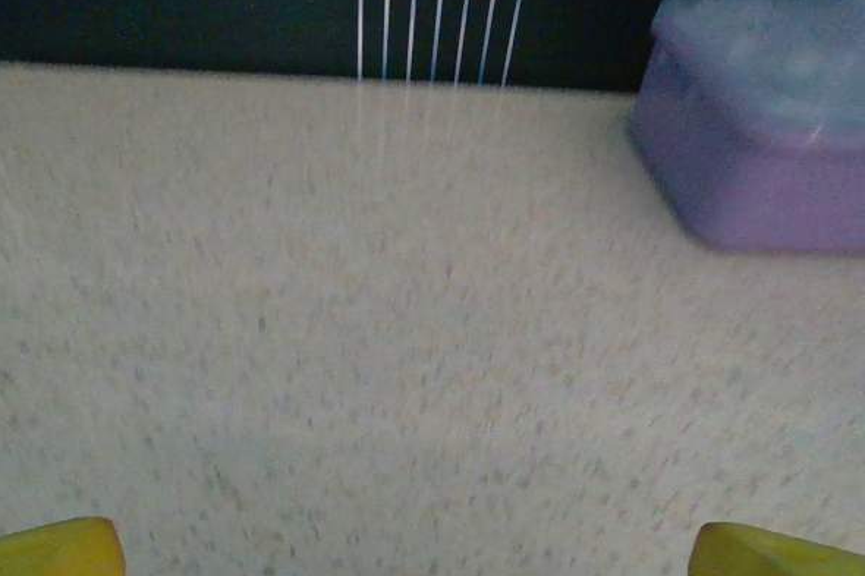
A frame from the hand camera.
Query: The purple case at x=749, y=117 would linger in the frame longest under a pan in which direction, right or left?
Result: Right
Query: When packing items in order from the camera's right side to its left side, would the gripper be packed after the lid at x=779, y=54?
Result: Yes
